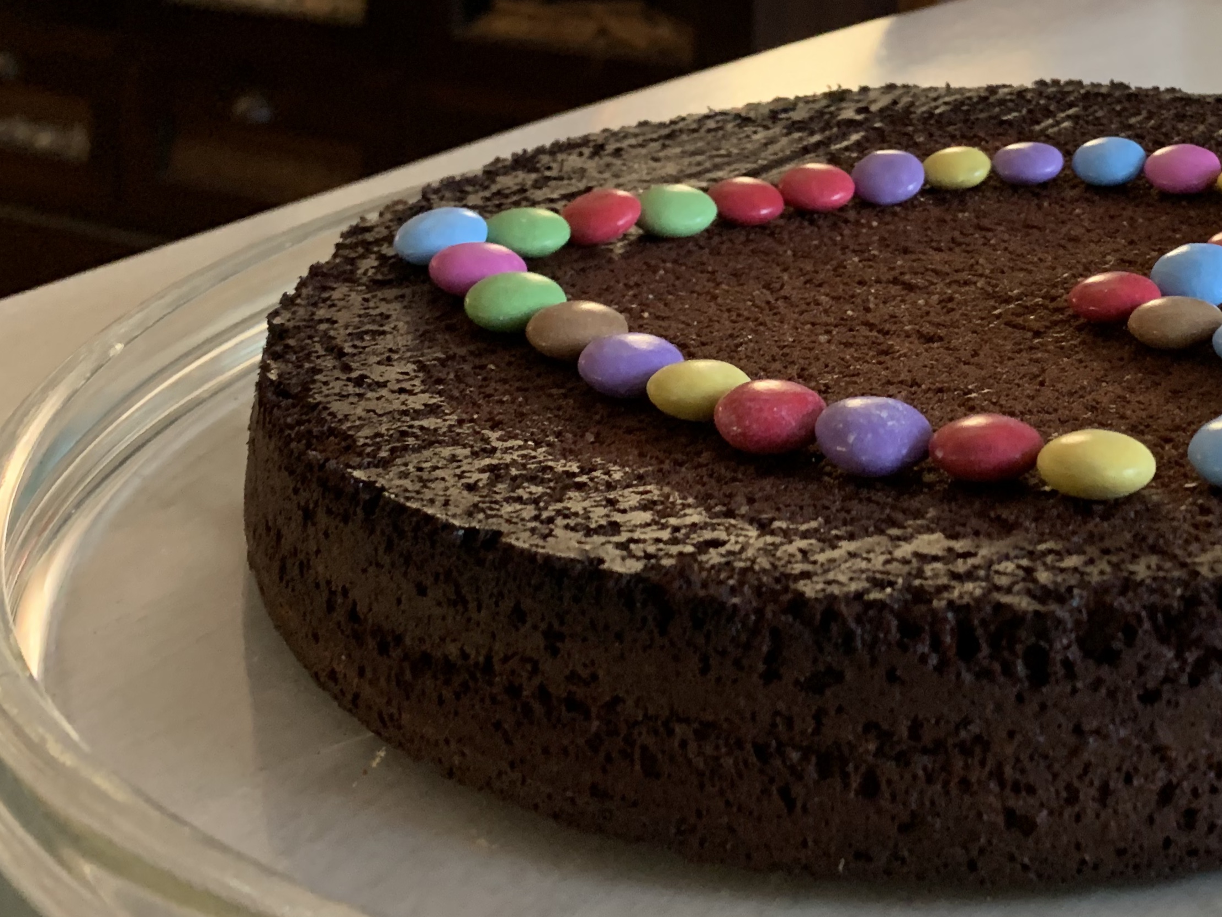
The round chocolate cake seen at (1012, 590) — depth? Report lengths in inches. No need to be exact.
13in
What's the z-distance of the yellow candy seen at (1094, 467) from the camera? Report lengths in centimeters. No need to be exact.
34cm
